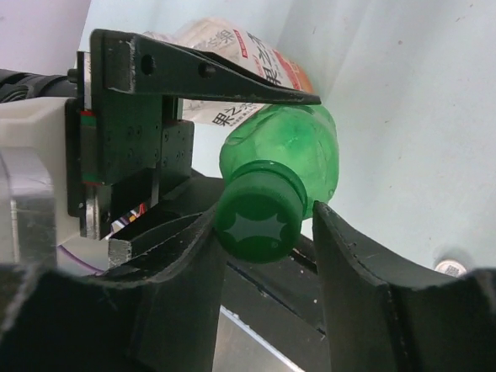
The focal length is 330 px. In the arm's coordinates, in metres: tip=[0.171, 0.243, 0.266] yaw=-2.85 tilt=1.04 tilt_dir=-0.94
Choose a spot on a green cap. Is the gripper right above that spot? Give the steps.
Green cap: at (263, 205)
Spot straight below the gripper: (386, 199)
Error right in the picture: about 0.020 m (measured in the arm's xy plane; from this camera angle, the point appears left of the landing spot)
Error up in the picture: about 0.003 m
Picture right, in the arm's axes = (cos(yaw), sin(yaw)) = (cos(-2.85), sin(-2.85)) = (-0.958, -0.287)
Picture up, in the arm's axes = (-sin(yaw), cos(yaw)) = (0.287, -0.958)
Move = error right * picture right + error up * picture up = 0.020 * (-0.958, -0.287) + 0.003 * (0.287, -0.958) = (-0.018, -0.009) m
Goal = tip + move = (0.171, 0.243) + (-0.018, -0.009) = (0.153, 0.234) m
Distance to move = sqrt((-0.018)^2 + (-0.009)^2) = 0.02012 m
Lined up (within 0.02 m)? 0.02012 >= 0.02, so no
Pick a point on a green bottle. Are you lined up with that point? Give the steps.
Green bottle: at (278, 153)
Spot straight below the gripper: (386, 199)
Error right in the picture: about 0.004 m
Error up in the picture: about 0.025 m
Picture right, in the arm's axes = (cos(yaw), sin(yaw)) = (cos(-2.85), sin(-2.85)) = (-0.958, -0.287)
Picture up, in the arm's axes = (-sin(yaw), cos(yaw)) = (0.287, -0.958)
Move = error right * picture right + error up * picture up = 0.004 * (-0.958, -0.287) + 0.025 * (0.287, -0.958) = (0.003, -0.025) m
Goal = tip + move = (0.171, 0.243) + (0.003, -0.025) = (0.174, 0.218) m
Distance to move = sqrt(0.003^2 + (-0.025)^2) = 0.025 m
Lined up (within 0.02 m)? 0.025 >= 0.02, so no
